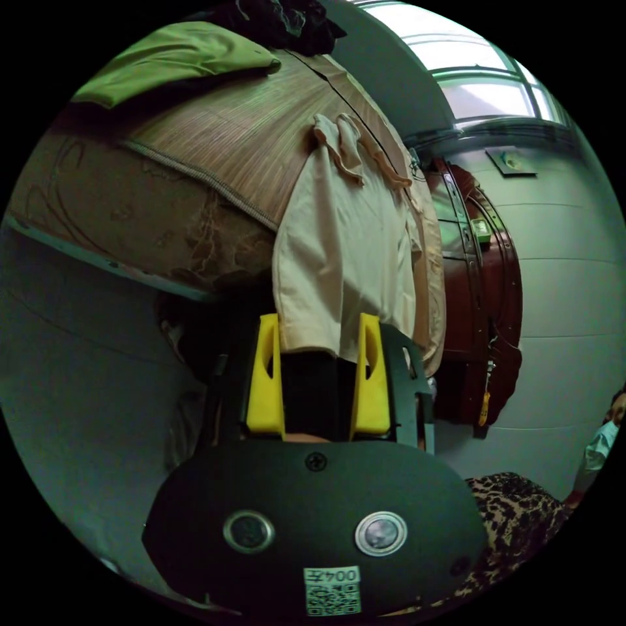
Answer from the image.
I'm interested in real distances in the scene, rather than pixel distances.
pixel 471,287 to pixel 472,274 dist - 0.19 metres
true distance pixel 458,239 to pixel 451,201 - 0.75 metres
pixel 449,186 depth estimate - 2.15 metres
pixel 471,287 z-depth - 2.00 metres
pixel 458,239 distance to camera - 2.11 metres
